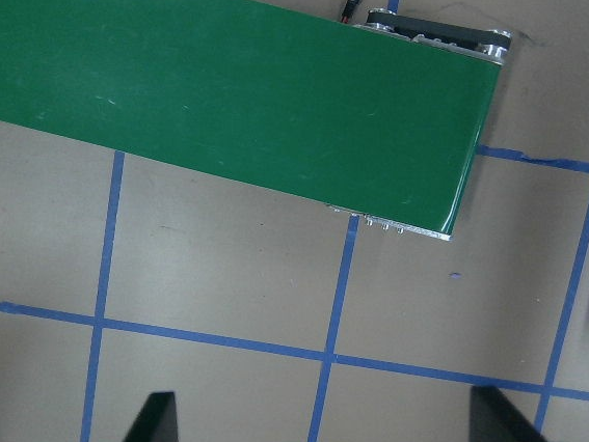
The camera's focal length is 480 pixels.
<question>how far is it point x=250, y=328 to point x=371, y=438
Report lengths in centimeters. Leave out the unit.</question>
<answer>18.0</answer>
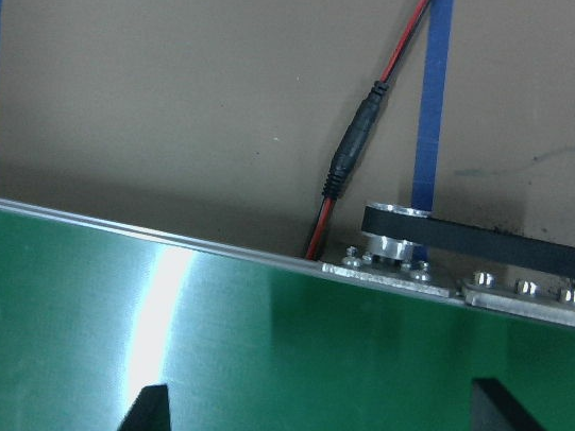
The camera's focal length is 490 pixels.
<question>how far is it point x=27, y=165 to point x=321, y=248
Report lengths in centimeters. Leave out the unit.</question>
<answer>17.3</answer>
